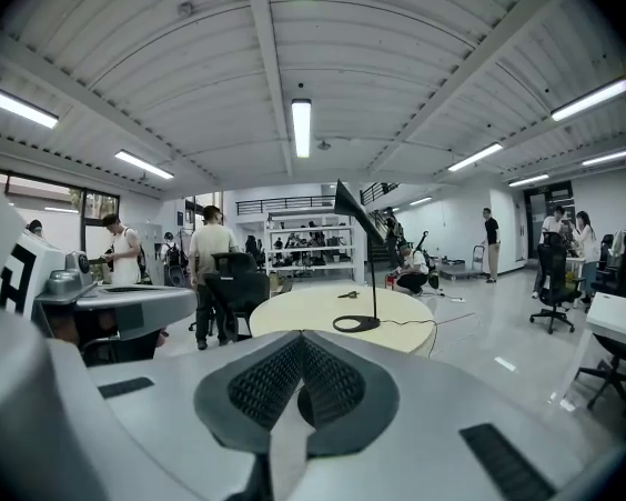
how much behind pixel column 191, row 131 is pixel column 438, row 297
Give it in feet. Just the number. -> 3.5
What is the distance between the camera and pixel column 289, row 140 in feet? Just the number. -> 7.7
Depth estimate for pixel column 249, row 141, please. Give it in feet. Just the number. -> 8.2
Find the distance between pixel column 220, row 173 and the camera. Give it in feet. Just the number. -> 11.6
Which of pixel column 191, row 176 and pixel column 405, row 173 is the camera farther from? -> pixel column 405, row 173
